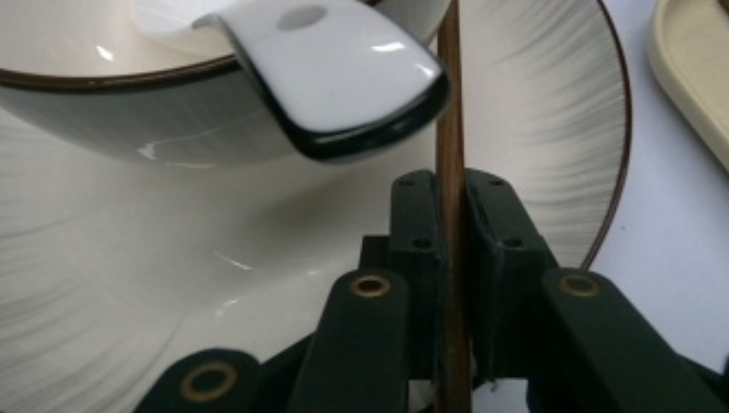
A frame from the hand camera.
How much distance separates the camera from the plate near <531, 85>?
Somewhere near 13.3cm.
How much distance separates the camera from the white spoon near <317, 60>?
Somewhere near 4.9cm.
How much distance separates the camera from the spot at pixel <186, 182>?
Somewhere near 13.6cm.
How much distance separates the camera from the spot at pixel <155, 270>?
Somewhere near 12.7cm.
